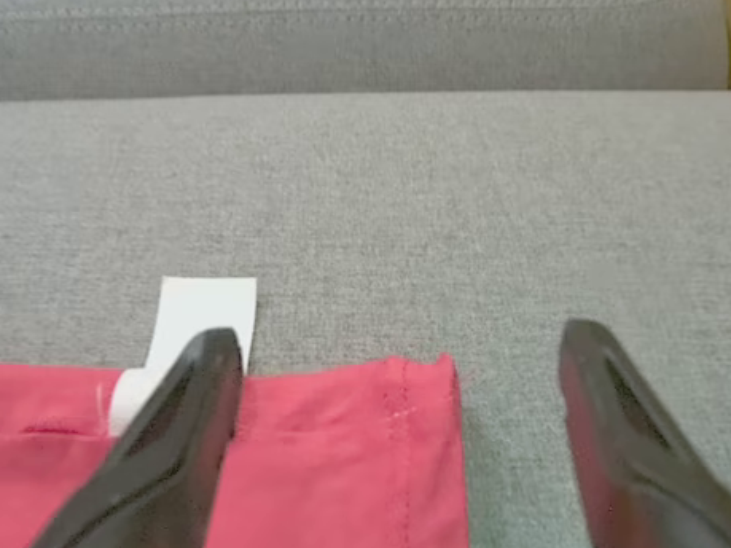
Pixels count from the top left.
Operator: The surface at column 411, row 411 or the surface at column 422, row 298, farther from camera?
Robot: The surface at column 422, row 298.
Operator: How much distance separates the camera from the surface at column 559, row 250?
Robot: About 230 mm.
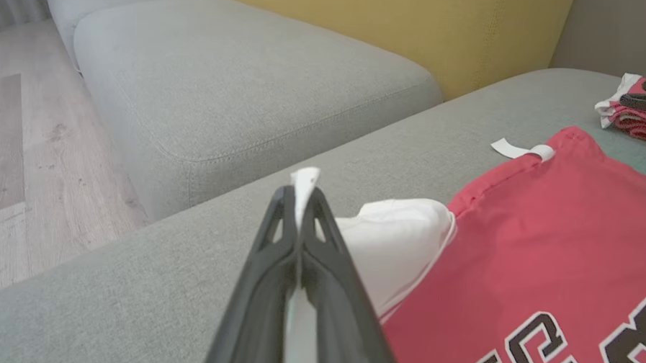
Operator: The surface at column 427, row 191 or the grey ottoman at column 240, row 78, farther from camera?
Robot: The grey ottoman at column 240, row 78.
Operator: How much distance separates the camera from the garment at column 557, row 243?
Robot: About 268 mm.
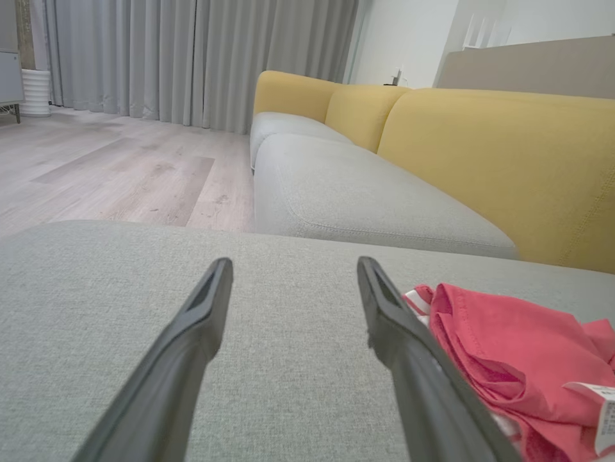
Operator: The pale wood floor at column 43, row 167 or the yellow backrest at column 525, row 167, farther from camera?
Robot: The pale wood floor.
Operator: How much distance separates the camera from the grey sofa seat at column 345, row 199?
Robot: About 677 mm.
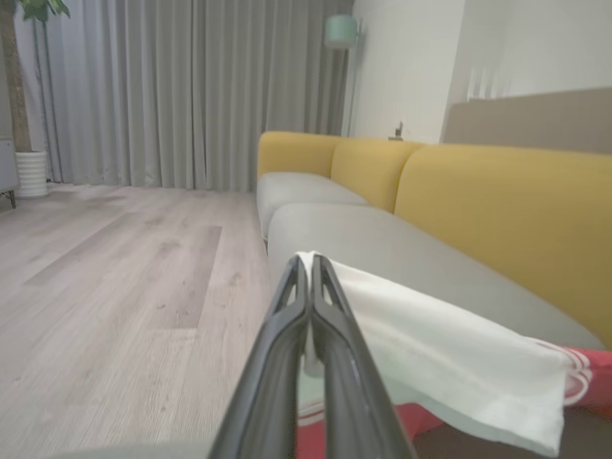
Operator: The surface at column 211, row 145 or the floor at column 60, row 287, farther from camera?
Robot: The surface at column 211, row 145.
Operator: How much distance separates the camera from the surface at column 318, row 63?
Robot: About 3295 mm.
